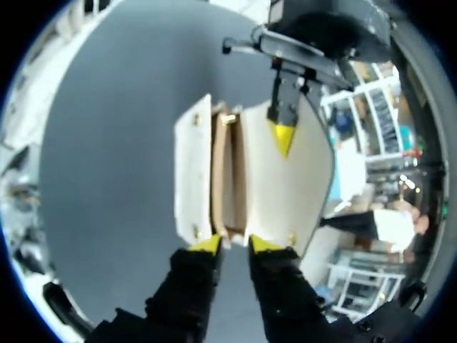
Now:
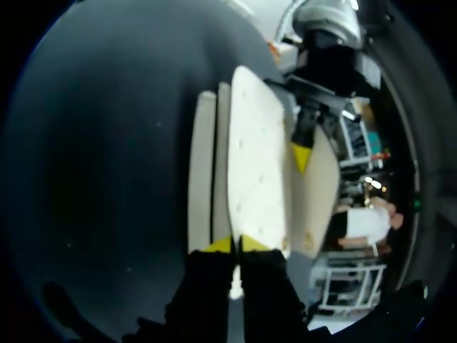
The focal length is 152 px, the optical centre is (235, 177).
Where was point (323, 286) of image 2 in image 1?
[342, 286]
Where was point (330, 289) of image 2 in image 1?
[347, 291]
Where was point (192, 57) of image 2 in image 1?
[156, 82]
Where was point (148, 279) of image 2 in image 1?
[116, 221]
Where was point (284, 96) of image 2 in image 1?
hidden
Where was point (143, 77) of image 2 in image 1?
[120, 111]
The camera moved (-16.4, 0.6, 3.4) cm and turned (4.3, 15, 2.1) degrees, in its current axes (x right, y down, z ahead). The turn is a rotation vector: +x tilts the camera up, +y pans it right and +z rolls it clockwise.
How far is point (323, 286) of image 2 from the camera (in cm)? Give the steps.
In image 1: (342, 286)
Lens distortion: too large to triangulate
Depth by eye ~ 247.9 cm
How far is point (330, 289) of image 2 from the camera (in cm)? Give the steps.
In image 1: (347, 291)
Lens distortion: too large to triangulate
Depth by eye ~ 229.9 cm
